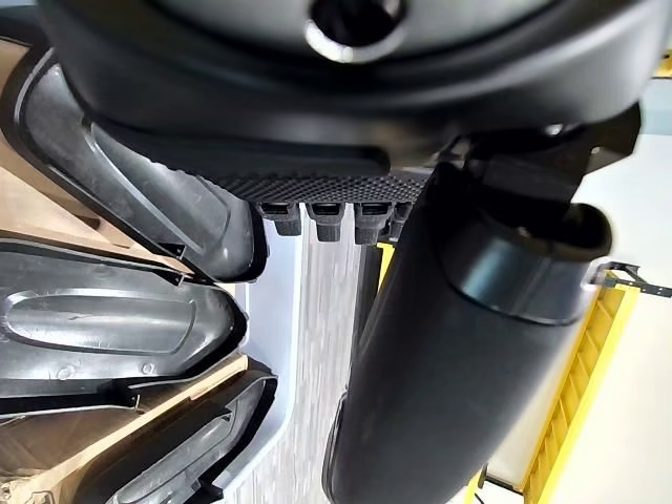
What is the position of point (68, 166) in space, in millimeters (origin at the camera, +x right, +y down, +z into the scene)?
(-218, -76, 243)

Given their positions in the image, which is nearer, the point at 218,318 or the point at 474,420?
the point at 474,420

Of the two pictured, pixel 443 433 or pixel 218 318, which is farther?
pixel 218 318

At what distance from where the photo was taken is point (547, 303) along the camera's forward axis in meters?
0.060

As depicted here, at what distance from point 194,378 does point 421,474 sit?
361 millimetres

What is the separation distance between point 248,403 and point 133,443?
16.2 centimetres

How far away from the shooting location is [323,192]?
95mm

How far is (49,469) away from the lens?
25.2cm

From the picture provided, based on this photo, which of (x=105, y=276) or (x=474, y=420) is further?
(x=105, y=276)

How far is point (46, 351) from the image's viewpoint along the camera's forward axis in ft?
0.814

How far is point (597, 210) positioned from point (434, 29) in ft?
0.156

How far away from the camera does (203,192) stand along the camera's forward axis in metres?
0.326

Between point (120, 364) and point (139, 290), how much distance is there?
7.4cm

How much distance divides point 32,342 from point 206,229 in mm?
167

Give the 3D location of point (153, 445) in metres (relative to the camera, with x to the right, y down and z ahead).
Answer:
(-0.201, 0.182, 0.322)

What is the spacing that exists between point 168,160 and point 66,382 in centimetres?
31.3

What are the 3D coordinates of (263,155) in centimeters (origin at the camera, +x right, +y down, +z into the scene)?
(-1.7, -2.1, 6.2)

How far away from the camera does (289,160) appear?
2.49 inches

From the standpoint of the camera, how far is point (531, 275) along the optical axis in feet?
0.192

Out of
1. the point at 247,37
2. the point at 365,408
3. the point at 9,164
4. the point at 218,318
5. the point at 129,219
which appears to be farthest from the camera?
the point at 218,318

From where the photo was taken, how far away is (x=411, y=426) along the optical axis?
82 mm

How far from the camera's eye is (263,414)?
0.491 metres

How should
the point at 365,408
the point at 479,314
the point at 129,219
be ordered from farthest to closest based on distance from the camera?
the point at 129,219, the point at 365,408, the point at 479,314
